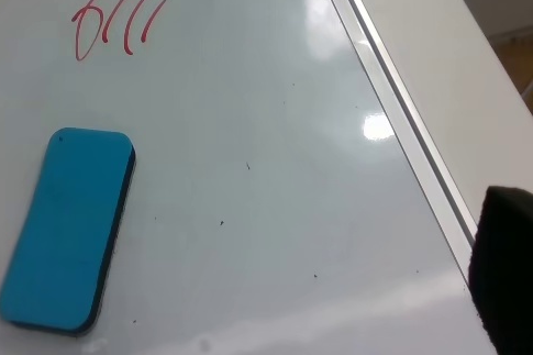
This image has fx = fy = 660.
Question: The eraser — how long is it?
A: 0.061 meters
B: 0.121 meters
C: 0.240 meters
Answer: B

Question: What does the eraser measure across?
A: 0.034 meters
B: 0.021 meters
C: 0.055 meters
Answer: C

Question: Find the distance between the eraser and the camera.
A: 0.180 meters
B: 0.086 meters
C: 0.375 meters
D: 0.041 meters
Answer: C

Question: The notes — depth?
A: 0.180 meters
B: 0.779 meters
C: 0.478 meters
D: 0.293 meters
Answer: C

